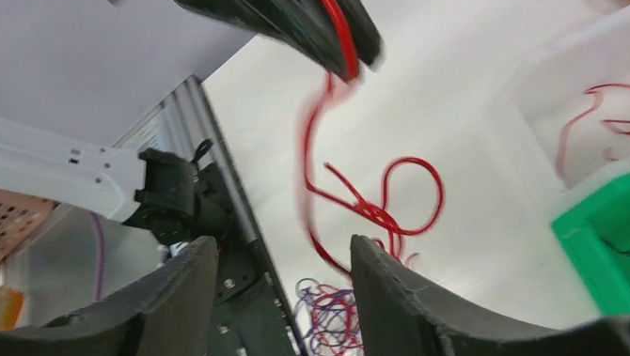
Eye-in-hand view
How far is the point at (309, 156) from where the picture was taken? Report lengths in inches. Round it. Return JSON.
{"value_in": 20}
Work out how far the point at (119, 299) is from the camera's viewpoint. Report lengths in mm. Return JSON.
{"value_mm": 84}
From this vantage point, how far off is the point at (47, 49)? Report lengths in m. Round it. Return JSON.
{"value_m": 0.58}
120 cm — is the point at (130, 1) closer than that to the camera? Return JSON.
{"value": true}
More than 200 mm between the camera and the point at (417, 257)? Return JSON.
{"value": true}
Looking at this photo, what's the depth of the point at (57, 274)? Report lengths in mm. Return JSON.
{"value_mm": 672}
